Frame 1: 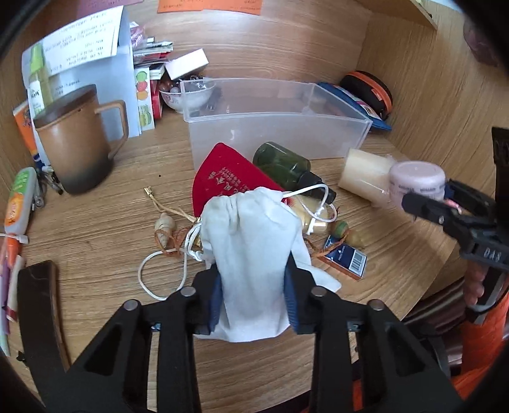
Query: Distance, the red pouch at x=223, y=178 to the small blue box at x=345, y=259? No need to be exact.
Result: Somewhere around 13 cm.
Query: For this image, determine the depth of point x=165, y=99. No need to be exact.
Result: The camera is 28 cm from point x=165, y=99.
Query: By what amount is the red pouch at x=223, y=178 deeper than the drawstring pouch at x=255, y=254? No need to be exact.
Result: Around 5 cm, I think.
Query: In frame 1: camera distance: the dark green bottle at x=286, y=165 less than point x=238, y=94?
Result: Yes
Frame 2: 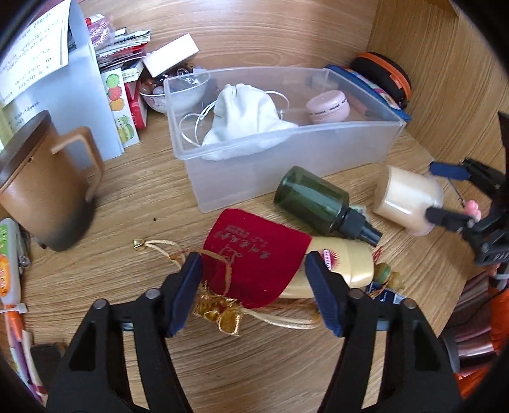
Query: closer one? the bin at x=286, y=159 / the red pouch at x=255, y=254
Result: It's the red pouch.
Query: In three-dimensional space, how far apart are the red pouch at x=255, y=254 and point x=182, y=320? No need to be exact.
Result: Looks like 6 cm.
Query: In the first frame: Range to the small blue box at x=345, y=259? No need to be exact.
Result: Roughly 16 cm.
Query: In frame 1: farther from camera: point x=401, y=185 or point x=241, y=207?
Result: The farther one is point x=401, y=185.
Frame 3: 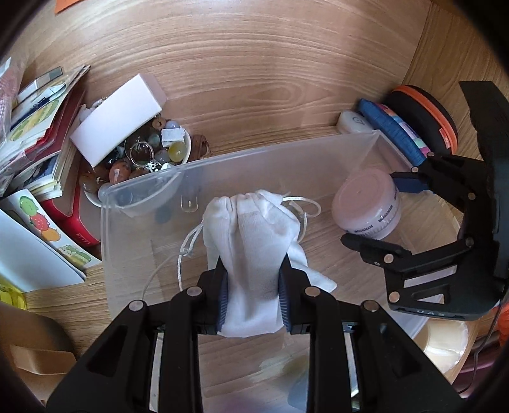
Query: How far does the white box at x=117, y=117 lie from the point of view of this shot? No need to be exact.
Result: Maybe 10 cm.
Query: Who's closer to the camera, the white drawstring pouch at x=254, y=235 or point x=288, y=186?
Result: The white drawstring pouch at x=254, y=235, it seems.
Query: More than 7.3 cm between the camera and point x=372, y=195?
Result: Yes
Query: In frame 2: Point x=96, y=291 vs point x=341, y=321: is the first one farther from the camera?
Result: Yes
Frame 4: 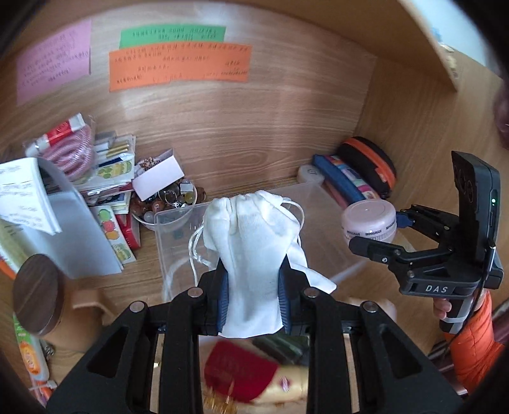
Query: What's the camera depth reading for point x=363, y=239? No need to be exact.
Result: It's roughly 15 cm from the lens.
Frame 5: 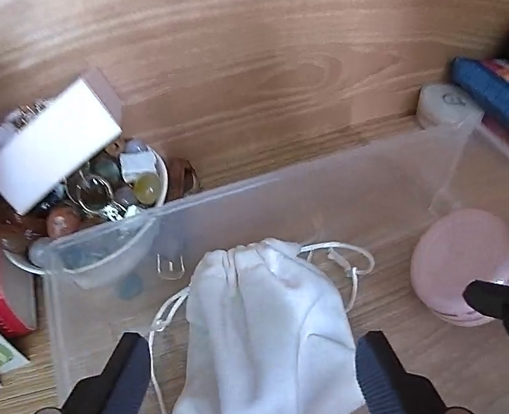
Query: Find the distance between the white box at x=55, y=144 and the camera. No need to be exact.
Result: 17 cm from the camera.
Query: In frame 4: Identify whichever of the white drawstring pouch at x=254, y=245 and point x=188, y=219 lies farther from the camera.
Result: It's point x=188, y=219.
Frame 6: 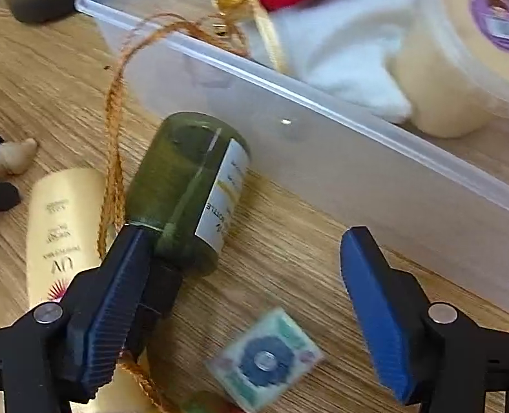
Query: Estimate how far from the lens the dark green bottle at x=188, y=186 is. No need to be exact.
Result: 13 cm from the camera.
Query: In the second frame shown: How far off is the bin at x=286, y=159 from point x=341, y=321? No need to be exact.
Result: Straight line: 12 cm.
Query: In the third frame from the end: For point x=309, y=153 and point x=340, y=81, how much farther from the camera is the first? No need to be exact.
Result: 11 cm.
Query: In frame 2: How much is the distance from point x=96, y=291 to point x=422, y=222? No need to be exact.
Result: Close to 31 cm.
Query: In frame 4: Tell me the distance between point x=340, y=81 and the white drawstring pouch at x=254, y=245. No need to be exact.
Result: They're about 40 cm apart.
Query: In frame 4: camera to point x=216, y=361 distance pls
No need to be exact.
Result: Roughly 16 cm.
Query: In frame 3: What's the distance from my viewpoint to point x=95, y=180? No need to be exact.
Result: 12 cm from the camera.
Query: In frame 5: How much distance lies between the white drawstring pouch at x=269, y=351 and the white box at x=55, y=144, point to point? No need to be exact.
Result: I'd say 14 cm.
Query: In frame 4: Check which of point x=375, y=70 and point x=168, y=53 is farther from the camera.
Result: I think point x=375, y=70.
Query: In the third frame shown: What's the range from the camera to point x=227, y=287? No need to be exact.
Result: 9 cm from the camera.
